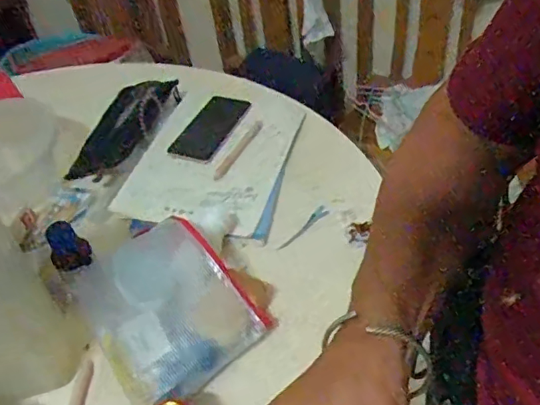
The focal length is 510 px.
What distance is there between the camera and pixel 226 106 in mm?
849

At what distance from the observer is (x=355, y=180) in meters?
0.707

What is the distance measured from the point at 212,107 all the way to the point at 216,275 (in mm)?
379

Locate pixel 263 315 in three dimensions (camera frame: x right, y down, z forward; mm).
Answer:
(-7, 120, 546)

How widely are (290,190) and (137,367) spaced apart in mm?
308

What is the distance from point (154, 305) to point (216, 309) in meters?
0.067

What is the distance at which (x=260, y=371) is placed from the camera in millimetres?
543

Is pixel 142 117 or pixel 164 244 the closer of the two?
pixel 164 244

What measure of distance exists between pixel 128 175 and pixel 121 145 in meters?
0.055

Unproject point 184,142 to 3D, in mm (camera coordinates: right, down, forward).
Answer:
(-132, -94, 802)

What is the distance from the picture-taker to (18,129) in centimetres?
82.9

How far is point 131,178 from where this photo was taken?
0.748 meters

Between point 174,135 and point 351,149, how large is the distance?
10.72 inches

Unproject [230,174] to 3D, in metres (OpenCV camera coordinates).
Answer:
(-0.057, -0.040, 0.735)

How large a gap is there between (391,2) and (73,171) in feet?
1.932

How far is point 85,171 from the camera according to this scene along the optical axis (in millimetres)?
773

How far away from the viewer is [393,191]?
1.146ft

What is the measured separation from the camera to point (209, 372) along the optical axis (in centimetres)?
52.1

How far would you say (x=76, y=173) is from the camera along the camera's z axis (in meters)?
0.772

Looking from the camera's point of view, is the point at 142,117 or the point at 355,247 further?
the point at 142,117

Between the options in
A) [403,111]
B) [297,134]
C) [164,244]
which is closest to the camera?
[403,111]

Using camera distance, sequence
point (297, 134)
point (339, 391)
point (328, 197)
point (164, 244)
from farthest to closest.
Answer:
point (297, 134)
point (328, 197)
point (164, 244)
point (339, 391)

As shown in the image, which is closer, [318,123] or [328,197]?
[328,197]
